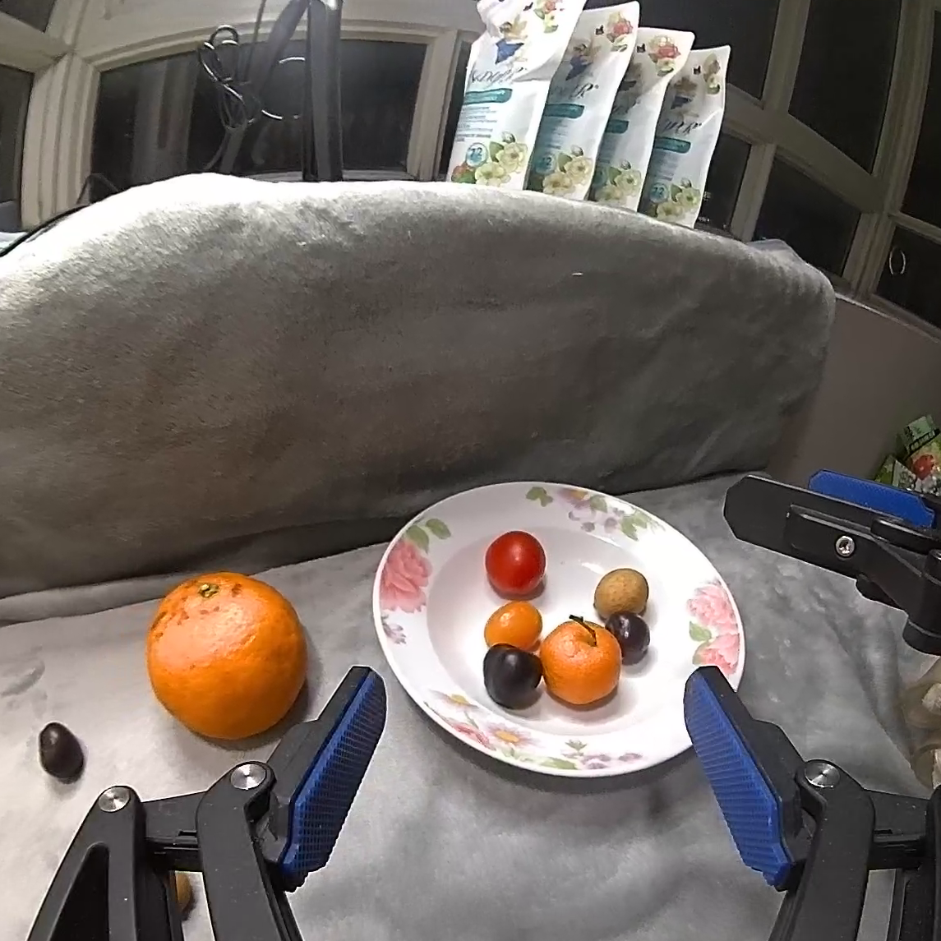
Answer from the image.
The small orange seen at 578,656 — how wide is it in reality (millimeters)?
Around 37 millimeters
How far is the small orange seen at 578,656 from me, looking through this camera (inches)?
Around 8.2 inches
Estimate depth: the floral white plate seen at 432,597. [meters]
Around 0.241 meters
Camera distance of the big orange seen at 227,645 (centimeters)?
Around 15.8 centimeters
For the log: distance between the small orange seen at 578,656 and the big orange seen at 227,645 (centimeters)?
Around 14.1 centimeters
